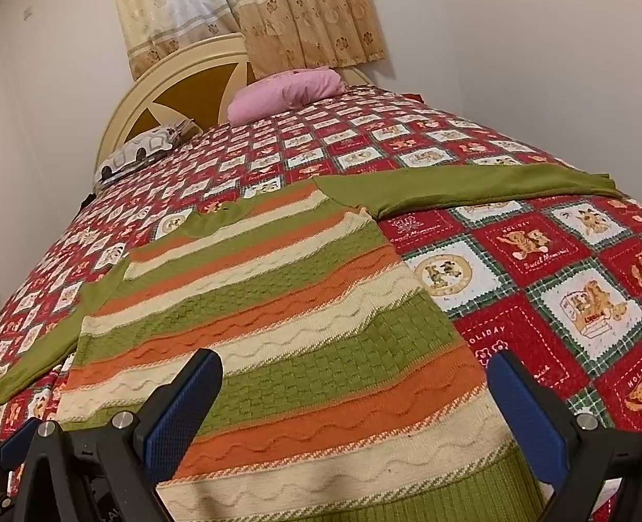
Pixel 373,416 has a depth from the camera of 17.1 cm.
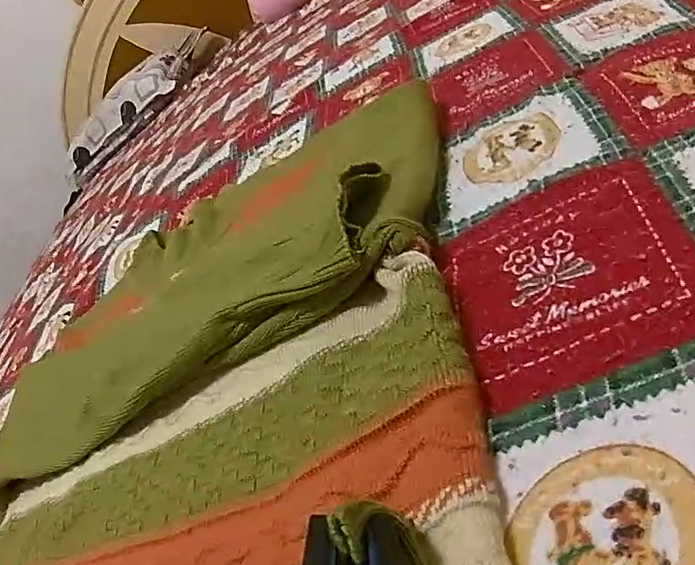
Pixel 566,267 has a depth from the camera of 16.9 cm.
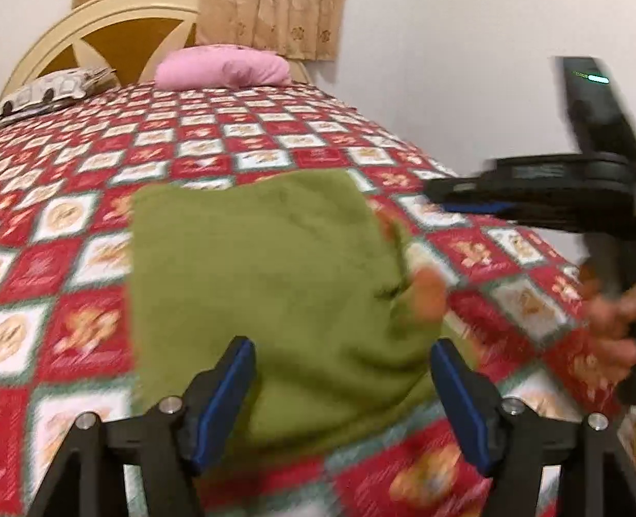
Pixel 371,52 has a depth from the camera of 158.9 cm.
